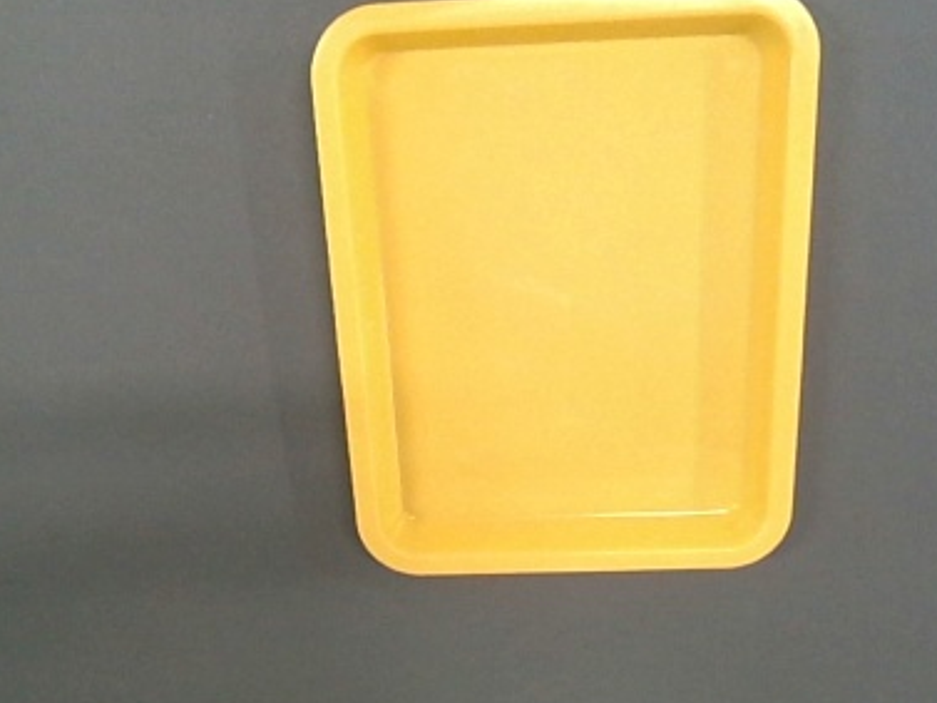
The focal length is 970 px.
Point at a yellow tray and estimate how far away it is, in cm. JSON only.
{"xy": [570, 276], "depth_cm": 56.1}
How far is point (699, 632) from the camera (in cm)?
63.9
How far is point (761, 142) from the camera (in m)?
0.528
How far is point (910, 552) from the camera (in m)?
0.610
